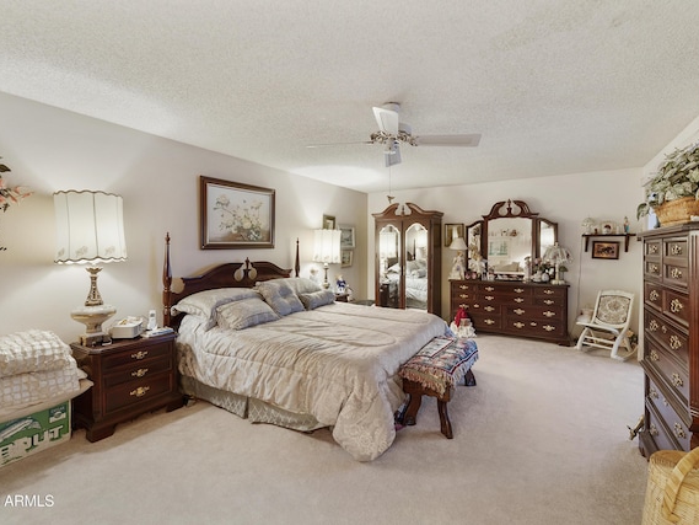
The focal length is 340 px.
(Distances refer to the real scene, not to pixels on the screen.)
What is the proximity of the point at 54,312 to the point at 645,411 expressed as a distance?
436cm

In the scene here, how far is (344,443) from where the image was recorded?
226 centimetres

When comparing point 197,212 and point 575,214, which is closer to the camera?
point 197,212

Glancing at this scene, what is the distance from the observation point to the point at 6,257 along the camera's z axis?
2478mm

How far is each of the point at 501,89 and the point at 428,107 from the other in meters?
0.52

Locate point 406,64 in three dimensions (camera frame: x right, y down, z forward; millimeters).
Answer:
(333, -1159, 1977)

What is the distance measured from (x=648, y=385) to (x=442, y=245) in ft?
12.7

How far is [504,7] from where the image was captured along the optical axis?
4.92ft

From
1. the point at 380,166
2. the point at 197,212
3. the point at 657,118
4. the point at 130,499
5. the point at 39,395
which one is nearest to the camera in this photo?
the point at 130,499

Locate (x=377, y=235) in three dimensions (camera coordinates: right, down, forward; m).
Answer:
(0.51, -0.48, 6.03)

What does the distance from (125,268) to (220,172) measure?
4.76ft

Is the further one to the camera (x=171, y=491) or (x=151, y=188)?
(x=151, y=188)

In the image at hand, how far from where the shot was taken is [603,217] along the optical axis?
468 cm

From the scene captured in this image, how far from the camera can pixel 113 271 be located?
3.04 m

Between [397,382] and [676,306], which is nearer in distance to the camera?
[676,306]

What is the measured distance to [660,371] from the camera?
1823mm

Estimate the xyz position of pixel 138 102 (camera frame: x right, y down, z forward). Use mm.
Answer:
(-1581, -1198, 2587)

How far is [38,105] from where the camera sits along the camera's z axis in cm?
260

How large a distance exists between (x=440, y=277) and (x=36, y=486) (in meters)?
5.29

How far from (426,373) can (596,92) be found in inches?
90.9

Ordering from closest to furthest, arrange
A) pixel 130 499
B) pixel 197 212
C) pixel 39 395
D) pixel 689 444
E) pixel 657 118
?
pixel 689 444, pixel 130 499, pixel 39 395, pixel 657 118, pixel 197 212

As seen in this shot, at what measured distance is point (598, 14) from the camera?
1.53 metres

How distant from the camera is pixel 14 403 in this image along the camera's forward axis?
2.14 metres
